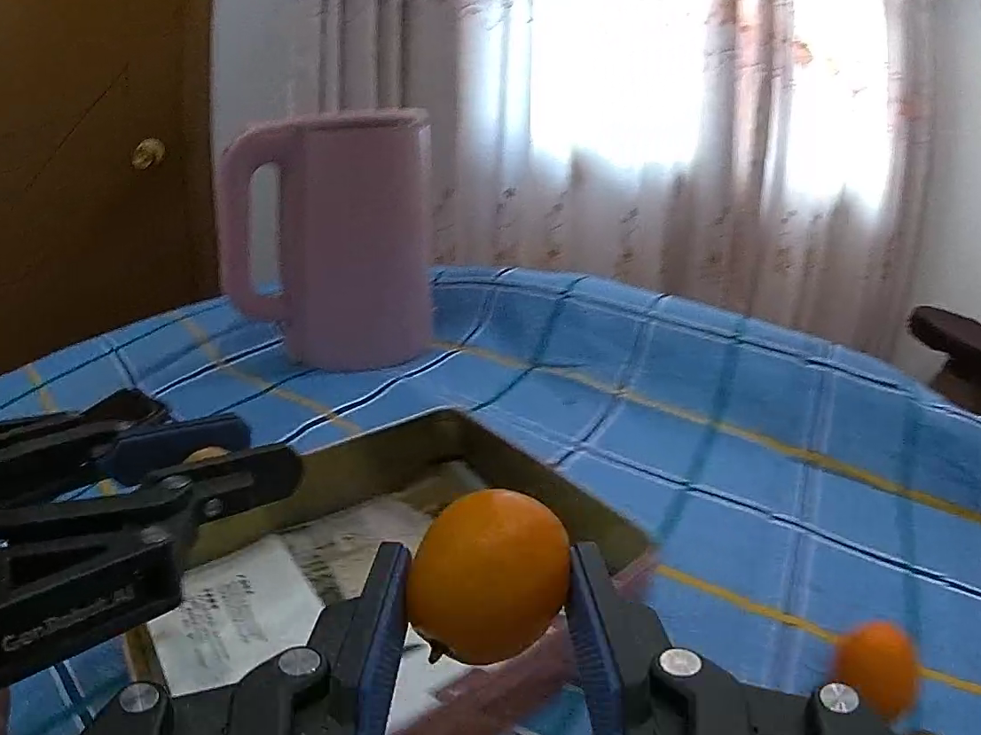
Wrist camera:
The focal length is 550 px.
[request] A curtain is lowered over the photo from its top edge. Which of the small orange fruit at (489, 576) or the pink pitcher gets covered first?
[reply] The pink pitcher.
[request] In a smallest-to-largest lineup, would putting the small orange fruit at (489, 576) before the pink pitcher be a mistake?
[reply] No.
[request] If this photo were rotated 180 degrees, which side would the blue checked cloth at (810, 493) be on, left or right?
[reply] Left.
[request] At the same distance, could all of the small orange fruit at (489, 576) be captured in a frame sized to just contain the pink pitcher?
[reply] Yes.
